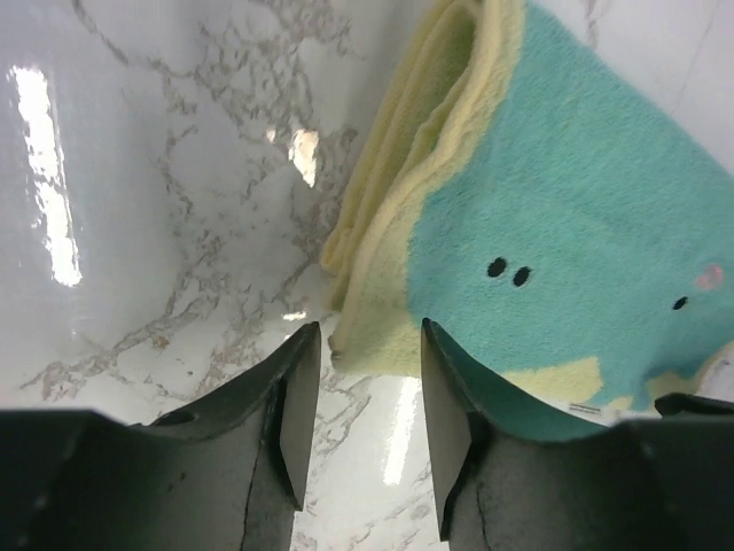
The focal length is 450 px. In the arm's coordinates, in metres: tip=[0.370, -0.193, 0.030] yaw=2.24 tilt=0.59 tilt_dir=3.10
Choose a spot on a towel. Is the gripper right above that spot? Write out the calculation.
Towel: at (559, 229)
Going straight down, the gripper lands at: (368, 333)
Offset right in the picture ≈ 0.075 m
Offset up in the picture ≈ 0.026 m
Picture right, in the arm's axes = (cos(yaw), sin(yaw)) = (cos(2.24), sin(2.24)) = (-0.620, 0.784)
Picture up, in the arm's axes = (-sin(yaw), cos(yaw)) = (-0.784, -0.620)
Move = offset right · picture right + offset up · picture up = 0.075 · (-0.620, 0.784) + 0.026 · (-0.784, -0.620) = (-0.067, 0.043) m
New position = tip + move = (0.370, -0.193) + (-0.067, 0.043) = (0.303, -0.150) m
Distance to move = √((-0.067)² + 0.043²) = 0.080 m
Lined up (within 0.02 m)? 0.080 ≥ 0.02, so no
